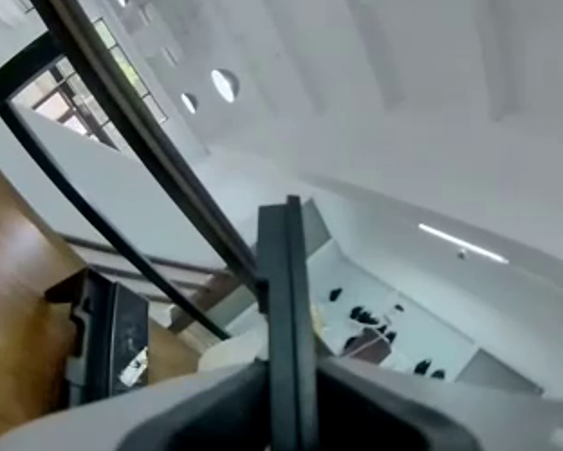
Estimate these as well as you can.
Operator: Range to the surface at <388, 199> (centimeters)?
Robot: It's 240.0 cm away.
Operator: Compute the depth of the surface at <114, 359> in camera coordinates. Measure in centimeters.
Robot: Depth: 29.5 cm.
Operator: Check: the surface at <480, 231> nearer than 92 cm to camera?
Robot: nope
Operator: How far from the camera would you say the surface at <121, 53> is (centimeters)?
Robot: Roughly 491.8 cm.
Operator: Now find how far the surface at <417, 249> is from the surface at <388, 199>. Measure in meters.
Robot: ~1.929 m
